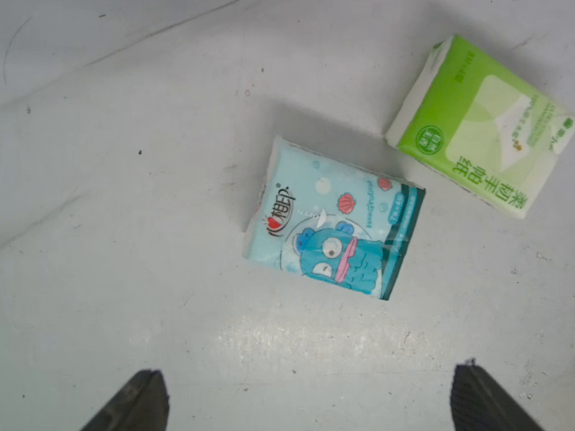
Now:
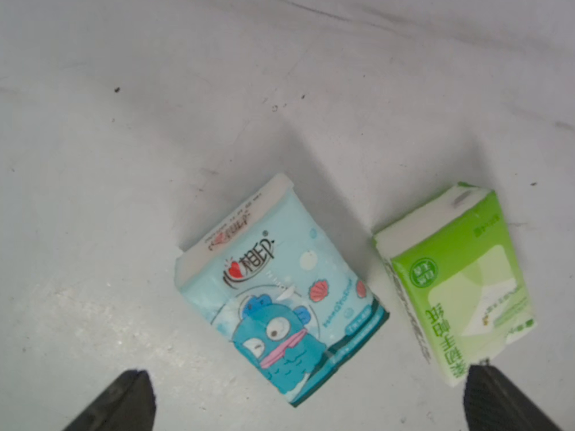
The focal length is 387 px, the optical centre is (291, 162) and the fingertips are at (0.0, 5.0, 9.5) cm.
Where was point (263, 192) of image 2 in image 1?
[271, 158]
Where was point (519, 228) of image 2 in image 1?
[527, 45]
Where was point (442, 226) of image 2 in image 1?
[425, 93]
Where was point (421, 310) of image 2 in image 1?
[448, 170]
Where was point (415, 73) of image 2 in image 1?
out of view
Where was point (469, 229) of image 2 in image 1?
[449, 80]
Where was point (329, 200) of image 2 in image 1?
[331, 131]
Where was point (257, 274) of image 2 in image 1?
[290, 217]
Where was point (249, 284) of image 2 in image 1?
[289, 227]
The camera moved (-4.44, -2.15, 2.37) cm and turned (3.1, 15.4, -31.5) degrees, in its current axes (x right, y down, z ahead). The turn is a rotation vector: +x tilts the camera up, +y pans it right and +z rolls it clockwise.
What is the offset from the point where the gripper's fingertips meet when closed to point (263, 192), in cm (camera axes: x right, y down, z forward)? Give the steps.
Same point in image 1: (271, 158)
Lens distortion: small
Corrected for the turn = (271, 158) rotated by (-3.1, -15.4, 31.5) degrees = (168, 139)
Parallax in x = 168 - 263 = -95 px
Pixels from centre = 168 - 291 = -123 px
Depth = (focal length * move right - pixels from centre * move ahead) / parallax = (387 * (-4.44) - (-123) * 2.37) / (-95) = (-1718.28 - (-291.51)) / (-95) = -1426.77 / (-95) = 15.0 cm
Right of the camera = (x - centre x) * depth / focal length = (263 - 291) * 15.0 / 387 = -1.1 cm
Down from the camera = (y - centre y) * depth / focal length = (192 - 162) * 15.0 / 387 = 1.2 cm
Offset = (right, down, depth) - fingertips = (-1.1, 1.2, 15.0) - (0.0, 5.0, 9.5) = (-1.1, -3.8, 5.5) cm
Would the fingertips close on that exact spot? no
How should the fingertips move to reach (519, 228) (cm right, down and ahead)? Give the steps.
Same point in image 1: (527, 45)
Lens distortion: small
Corrected for the turn = (527, 45) rotated by (-3.1, -15.4, 31.5) degrees = (422, 176)
Parallax in x = 422 - 519 = -97 px
Pixels from centre = 422 - 291 = 131 px
Depth = (focal length * move right - pixels from centre * move ahead) / parallax = (387 * (-4.44) - 131 * 2.37) / (-97) = (-1718.28 - 310.47) / (-97) = -2028.75 / (-97) = 20.9 cm
Right of the camera ≈ 12.3 cm
Down from the camera ≈ 3.3 cm
Offset = (right, down, depth) - fingertips = (12.3, 3.3, 20.9) - (0.0, 5.0, 9.5) = (12.3, -1.7, 11.4) cm
Would the fingertips close on that exact spot? no
